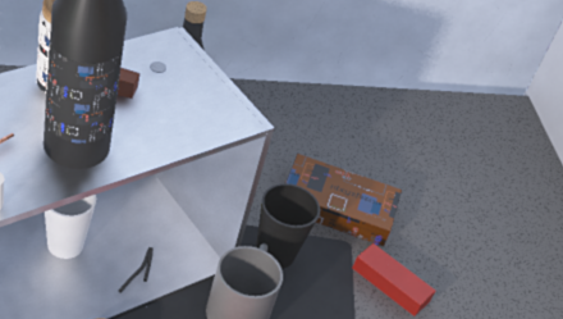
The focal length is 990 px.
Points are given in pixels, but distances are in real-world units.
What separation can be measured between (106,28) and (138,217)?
492mm

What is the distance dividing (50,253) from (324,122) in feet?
1.79

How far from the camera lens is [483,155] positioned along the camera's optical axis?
1687mm

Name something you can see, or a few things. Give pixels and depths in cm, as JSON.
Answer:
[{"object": "mug", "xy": [246, 279], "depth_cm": 134.6}, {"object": "bottle", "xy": [86, 50], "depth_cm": 97.1}, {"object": "block", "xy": [393, 279], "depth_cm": 140.4}, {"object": "cup", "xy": [69, 228], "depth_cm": 127.1}]

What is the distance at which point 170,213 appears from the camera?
1.43 metres

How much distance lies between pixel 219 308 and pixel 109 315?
14.4 centimetres

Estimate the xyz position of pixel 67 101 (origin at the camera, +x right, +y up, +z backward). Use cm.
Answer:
(-22.3, 6.0, -101.8)

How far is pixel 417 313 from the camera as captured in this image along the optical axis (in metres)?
1.40

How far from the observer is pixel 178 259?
1.37 metres

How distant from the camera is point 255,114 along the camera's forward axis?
121.3 cm

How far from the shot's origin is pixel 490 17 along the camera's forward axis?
1.75 meters

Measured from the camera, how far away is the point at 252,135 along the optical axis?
3.891 ft

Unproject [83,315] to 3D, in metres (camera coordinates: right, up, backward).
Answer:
(-0.256, -0.202, -1.264)

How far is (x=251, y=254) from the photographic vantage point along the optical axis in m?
1.31

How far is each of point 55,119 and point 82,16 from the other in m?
0.14
